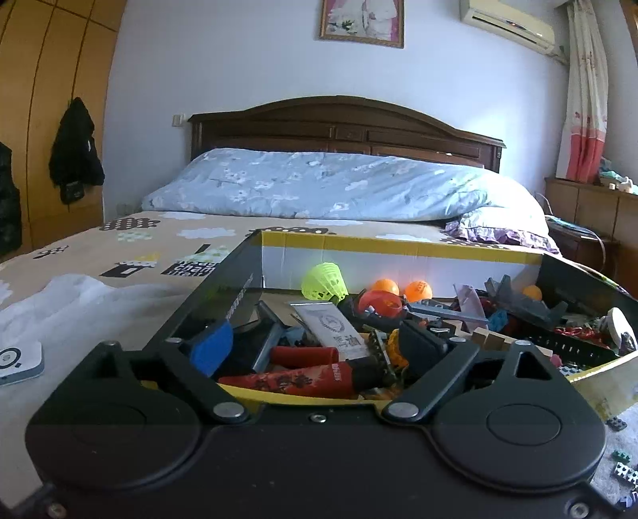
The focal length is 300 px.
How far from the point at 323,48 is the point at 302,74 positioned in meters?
0.242

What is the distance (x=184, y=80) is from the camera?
5.715 ft

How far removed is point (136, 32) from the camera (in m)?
1.614

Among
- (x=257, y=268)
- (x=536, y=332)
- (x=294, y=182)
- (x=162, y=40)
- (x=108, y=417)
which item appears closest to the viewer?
(x=108, y=417)

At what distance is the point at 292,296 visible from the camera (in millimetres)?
422

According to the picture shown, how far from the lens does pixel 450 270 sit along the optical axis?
43.5cm

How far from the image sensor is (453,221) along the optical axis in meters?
1.110

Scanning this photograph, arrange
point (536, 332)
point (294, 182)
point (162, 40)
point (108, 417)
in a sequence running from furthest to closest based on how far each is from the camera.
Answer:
point (162, 40), point (294, 182), point (536, 332), point (108, 417)

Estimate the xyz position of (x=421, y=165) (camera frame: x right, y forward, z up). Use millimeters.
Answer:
(491, 1310, 409)

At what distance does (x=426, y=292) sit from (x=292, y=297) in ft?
0.635

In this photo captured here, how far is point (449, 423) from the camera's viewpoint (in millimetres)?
50

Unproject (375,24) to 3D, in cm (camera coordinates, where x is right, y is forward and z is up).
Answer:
(39.3, 156.3, 154.8)

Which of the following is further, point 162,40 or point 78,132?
point 162,40

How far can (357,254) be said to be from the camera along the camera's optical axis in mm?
427

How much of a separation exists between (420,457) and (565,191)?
2.306m

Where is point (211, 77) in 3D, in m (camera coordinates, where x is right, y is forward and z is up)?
(-0.747, 1.731, 1.220)

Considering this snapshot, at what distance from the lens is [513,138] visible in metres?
1.688

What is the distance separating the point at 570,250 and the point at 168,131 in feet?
8.526

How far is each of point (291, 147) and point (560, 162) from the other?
1.992 metres

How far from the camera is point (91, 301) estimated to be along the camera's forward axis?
1.099 feet

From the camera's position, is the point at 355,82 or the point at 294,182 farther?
the point at 355,82

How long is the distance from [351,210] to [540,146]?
1.759 meters
